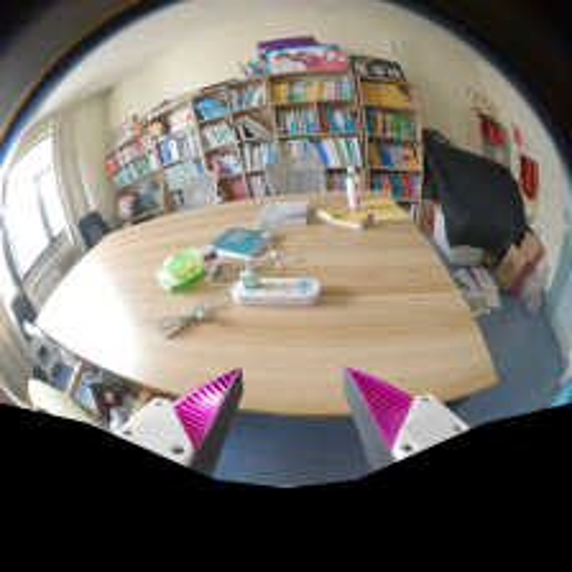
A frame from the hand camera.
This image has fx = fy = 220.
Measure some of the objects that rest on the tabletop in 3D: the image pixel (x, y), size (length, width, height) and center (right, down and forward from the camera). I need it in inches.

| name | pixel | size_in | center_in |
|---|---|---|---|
| white power strip | [279, 292] | [8.7, 2.3, 1.3] | [-1.1, 0.9, 22.7] |

